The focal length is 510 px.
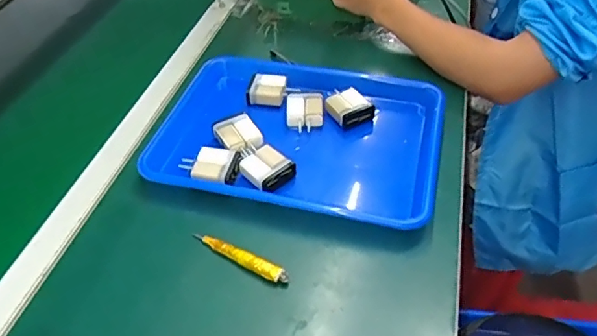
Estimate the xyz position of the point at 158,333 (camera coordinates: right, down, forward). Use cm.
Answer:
(-13.3, 15.6, 48.4)

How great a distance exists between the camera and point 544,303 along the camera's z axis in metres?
1.137

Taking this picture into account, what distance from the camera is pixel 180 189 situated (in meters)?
0.580

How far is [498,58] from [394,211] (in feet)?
0.926

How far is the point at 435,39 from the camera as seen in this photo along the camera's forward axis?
2.439 feet

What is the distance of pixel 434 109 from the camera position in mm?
656

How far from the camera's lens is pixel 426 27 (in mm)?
744

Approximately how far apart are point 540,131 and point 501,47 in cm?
20.3

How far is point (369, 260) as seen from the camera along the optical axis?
51.9cm

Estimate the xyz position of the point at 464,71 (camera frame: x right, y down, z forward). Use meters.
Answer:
(0.239, -0.139, 0.739)

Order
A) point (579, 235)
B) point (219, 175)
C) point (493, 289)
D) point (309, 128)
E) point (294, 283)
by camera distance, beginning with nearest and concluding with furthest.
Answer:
point (294, 283)
point (219, 175)
point (309, 128)
point (579, 235)
point (493, 289)

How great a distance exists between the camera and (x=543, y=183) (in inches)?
33.21

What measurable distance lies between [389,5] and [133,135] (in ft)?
1.374

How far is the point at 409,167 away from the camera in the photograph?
0.603 meters

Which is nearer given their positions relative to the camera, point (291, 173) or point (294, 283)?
point (294, 283)

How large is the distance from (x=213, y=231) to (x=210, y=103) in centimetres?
21.6

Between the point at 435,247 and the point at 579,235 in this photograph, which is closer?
the point at 435,247

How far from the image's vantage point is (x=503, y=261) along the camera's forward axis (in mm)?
988

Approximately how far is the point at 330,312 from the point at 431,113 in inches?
11.93

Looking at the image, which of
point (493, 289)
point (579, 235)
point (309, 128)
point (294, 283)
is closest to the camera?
point (294, 283)

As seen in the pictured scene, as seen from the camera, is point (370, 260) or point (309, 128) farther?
point (309, 128)

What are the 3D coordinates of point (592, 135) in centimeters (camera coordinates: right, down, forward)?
(43.8, -4.9, 76.9)

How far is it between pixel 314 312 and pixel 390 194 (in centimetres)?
17.8
